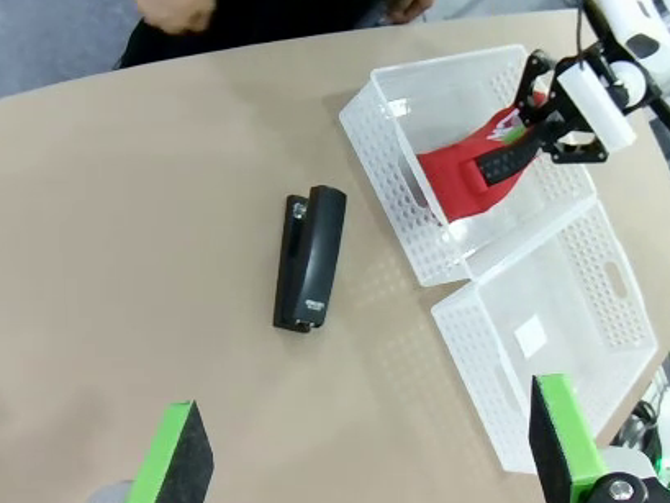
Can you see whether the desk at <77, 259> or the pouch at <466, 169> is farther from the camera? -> pouch
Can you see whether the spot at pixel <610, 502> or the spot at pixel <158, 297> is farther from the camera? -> spot at pixel <158, 297>
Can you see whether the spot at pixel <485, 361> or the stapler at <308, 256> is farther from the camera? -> spot at pixel <485, 361>
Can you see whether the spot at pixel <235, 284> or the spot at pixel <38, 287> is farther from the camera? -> spot at pixel <235, 284>
